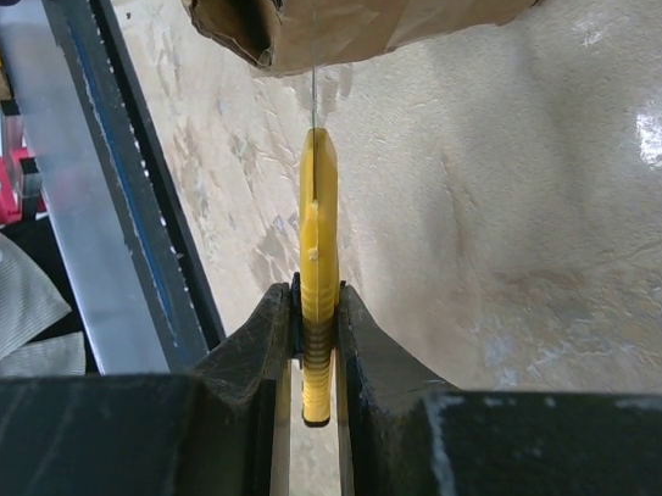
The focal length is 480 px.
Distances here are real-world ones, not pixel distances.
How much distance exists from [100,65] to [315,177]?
384mm

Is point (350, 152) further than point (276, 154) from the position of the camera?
No

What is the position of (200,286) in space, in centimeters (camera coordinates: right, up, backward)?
(-10.2, -3.0, -37.2)

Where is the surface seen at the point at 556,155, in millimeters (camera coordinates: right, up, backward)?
(60, 25, -127)

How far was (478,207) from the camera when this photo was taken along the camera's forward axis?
151mm

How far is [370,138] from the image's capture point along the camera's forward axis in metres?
0.179

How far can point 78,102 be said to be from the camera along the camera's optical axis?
476 mm

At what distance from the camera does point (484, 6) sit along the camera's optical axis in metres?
0.106

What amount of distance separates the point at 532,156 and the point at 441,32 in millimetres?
45

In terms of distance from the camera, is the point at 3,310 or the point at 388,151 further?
the point at 3,310

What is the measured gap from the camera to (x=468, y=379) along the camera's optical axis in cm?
17.4

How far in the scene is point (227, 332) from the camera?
34.4 cm

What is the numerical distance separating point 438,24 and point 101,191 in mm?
472

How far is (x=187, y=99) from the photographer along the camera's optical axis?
0.294m

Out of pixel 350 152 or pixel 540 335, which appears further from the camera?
pixel 350 152

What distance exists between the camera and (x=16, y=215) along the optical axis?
3.159ft

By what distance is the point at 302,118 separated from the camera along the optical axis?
0.684 ft

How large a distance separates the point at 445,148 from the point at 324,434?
184mm

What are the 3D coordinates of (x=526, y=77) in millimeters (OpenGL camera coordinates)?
(52, 46, -128)

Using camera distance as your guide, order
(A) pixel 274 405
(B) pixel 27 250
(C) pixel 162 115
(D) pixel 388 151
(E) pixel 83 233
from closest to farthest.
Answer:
(A) pixel 274 405, (D) pixel 388 151, (C) pixel 162 115, (E) pixel 83 233, (B) pixel 27 250

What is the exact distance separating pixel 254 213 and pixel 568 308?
173 millimetres

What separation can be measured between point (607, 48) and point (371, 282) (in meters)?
0.120

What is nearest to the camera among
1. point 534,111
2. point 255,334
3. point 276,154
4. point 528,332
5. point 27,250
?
point 255,334
